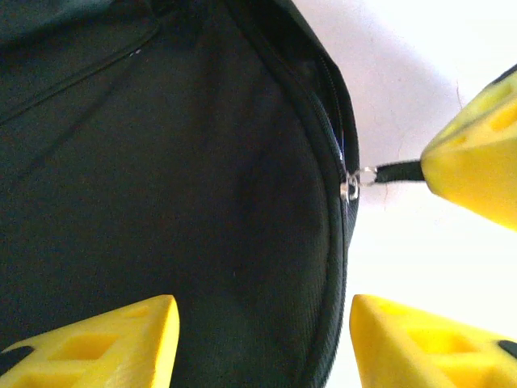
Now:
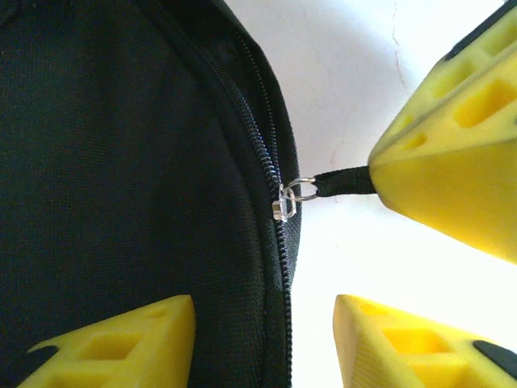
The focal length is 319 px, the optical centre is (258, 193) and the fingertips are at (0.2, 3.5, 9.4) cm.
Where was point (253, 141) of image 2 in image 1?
[327, 136]
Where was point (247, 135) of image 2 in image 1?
[323, 131]
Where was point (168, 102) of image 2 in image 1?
[258, 108]
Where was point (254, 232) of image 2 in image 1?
[324, 205]
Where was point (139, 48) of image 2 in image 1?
[239, 66]
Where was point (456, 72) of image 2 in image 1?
[498, 93]
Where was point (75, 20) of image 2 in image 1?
[196, 44]
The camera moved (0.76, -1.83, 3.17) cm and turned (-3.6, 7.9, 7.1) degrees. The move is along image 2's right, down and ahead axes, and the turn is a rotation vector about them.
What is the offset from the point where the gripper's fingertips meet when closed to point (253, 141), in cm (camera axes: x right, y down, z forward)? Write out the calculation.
Same point in image 1: (327, 136)
Lens distortion: small
Corrected for the turn = (327, 136) rotated by (3.6, -7.9, -7.1) degrees = (274, 111)
Shift in y = 111 − 141 = -30 px
Pixels from centre = 111 − 193 = -82 px
Depth = (focal length × move down − pixels from centre × move ahead) / shift = (319 × (-1.83) − (-82) × 3.17) / (-30) = (-583.77 − (-259.94)) / (-30) = -323.83 / (-30) = 10.8 cm
Right of the camera = (x − centre x) × depth / focal length = (253 − 258) × 10.8 / 319 = -0.2 cm
Down from the camera = (y − centre y) × depth / focal length = (141 − 193) × 10.8 / 319 = -1.8 cm
Offset = (right, down, depth) − fingertips = (-0.2, -1.8, 10.8) − (0.2, 3.5, 9.4) = (-0.4, -5.3, 1.4) cm
Is that point where the fingertips would close? no
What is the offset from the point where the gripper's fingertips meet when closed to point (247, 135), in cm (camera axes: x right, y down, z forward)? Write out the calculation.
Same point in image 1: (323, 131)
Lens distortion: small
Corrected for the turn = (323, 131) rotated by (3.6, -7.9, -7.1) degrees = (270, 106)
Shift in y = 106 − 135 = -29 px
Pixels from centre = 106 − 193 = -87 px
Depth = (focal length × move down − pixels from centre × move ahead) / shift = (319 × (-1.83) − (-87) × 3.17) / (-29) = (-583.77 − (-275.79)) / (-29) = -307.98 / (-29) = 10.6 cm
Right of the camera = (x − centre x) × depth / focal length = (247 − 258) × 10.6 / 319 = -0.4 cm
Down from the camera = (y − centre y) × depth / focal length = (135 − 193) × 10.6 / 319 = -1.9 cm
Offset = (right, down, depth) − fingertips = (-0.4, -1.9, 10.6) − (0.2, 3.5, 9.4) = (-0.6, -5.4, 1.2) cm
Is that point where the fingertips would close? no
